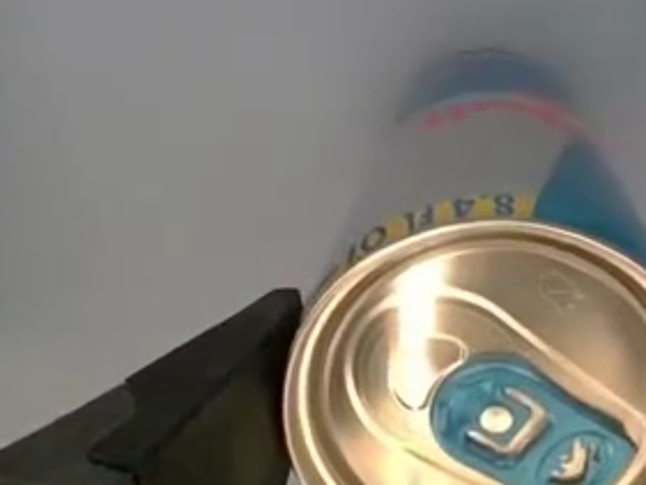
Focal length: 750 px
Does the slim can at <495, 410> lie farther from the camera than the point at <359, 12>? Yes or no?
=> no
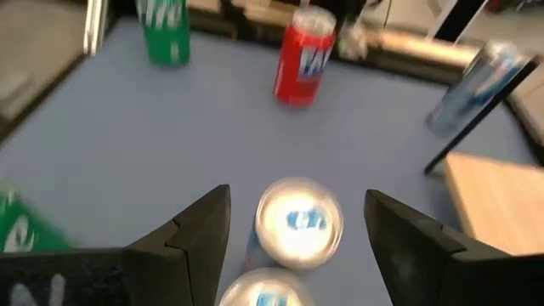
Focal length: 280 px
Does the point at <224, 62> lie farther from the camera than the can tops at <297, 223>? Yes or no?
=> yes
